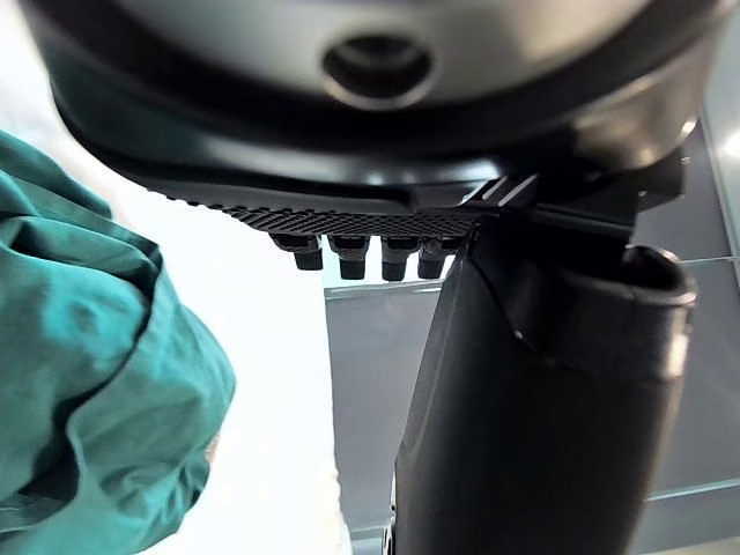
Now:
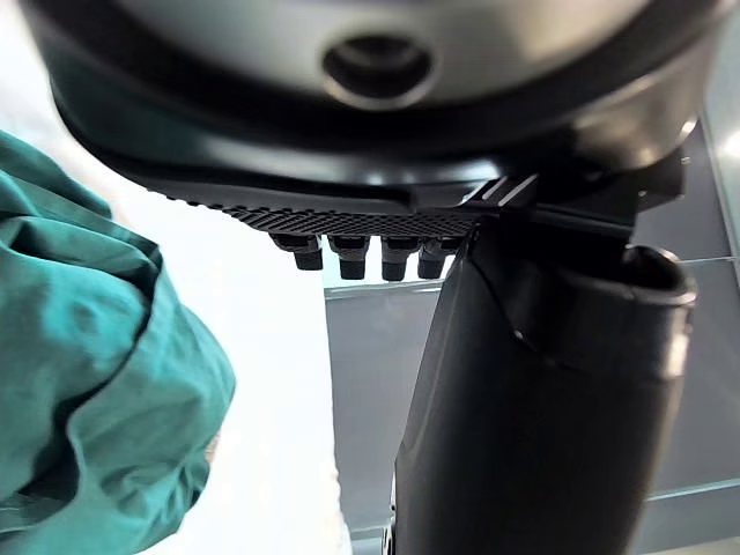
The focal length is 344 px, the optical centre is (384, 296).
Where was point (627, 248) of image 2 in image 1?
on the gripper
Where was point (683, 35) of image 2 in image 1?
on the gripper
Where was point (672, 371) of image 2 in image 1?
on the gripper
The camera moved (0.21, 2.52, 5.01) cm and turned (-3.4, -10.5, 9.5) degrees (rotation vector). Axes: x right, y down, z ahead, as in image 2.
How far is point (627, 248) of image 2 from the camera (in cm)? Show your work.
Same point in image 1: it moves with the camera, so can't triangulate
Depth ≈ 4.7 cm
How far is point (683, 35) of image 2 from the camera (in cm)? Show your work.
Same point in image 1: it moves with the camera, so can't triangulate
Depth ≈ 3.4 cm
